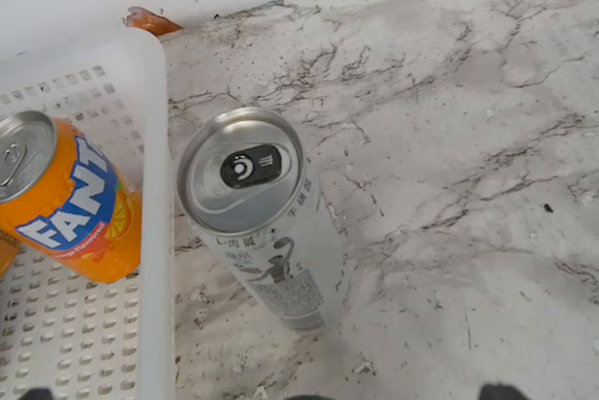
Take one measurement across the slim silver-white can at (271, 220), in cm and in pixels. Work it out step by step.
Actual size ≈ 4.9 cm
Endpoints: (213, 250), (323, 195)
Size in pixels = √((323 - 213)² + (250 - 195)²) = 123 px
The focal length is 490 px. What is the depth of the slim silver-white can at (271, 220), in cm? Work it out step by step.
Depth = focal length × actual size / size in pixels = 490 × 4.9 / 123 = 19.5 cm
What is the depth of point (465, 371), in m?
0.266
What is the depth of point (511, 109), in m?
0.336
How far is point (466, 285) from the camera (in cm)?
28.7
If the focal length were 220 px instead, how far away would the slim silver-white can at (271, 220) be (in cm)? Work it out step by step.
Depth = focal length × actual size / size in pixels = 220 × 4.9 / 123 = 8.8 cm
